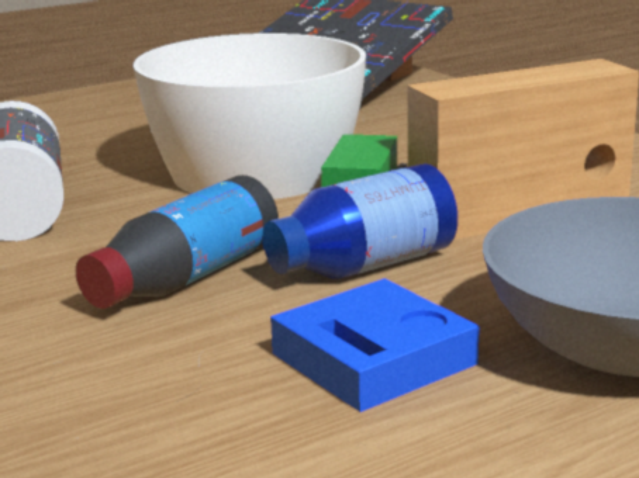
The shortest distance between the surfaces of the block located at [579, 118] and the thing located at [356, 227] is 0.3 in.
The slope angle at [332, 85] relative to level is 86 deg.
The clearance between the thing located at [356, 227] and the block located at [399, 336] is 1.3 in.
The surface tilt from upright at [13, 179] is 0 deg.
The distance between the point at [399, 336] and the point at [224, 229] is 5.9 in.
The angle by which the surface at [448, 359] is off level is 90 deg.
